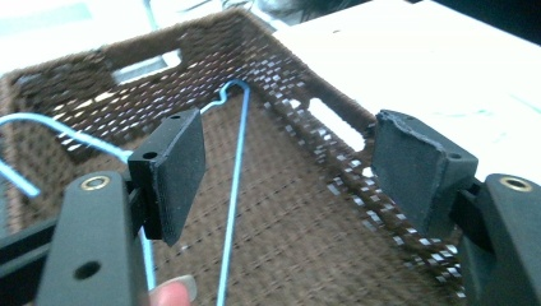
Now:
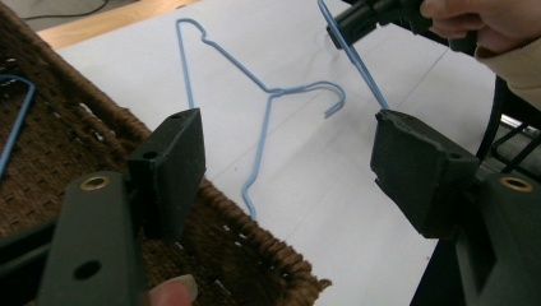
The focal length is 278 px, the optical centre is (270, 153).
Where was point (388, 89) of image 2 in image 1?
out of view
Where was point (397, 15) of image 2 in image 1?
out of view
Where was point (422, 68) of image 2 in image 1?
out of view
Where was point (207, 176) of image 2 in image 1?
hidden
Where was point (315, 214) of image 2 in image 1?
hidden
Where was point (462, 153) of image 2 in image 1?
on the gripper
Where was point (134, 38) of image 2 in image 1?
[308, 56]
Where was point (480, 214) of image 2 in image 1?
on the gripper
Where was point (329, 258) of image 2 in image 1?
hidden
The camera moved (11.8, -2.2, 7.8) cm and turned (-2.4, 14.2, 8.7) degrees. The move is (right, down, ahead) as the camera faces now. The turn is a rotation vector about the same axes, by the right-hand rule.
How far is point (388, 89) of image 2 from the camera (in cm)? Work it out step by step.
In image 1: out of view, so can't triangulate
Depth ≈ 39.9 cm
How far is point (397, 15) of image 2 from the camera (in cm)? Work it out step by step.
In image 1: out of view, so can't triangulate
Depth ≈ 23.7 cm
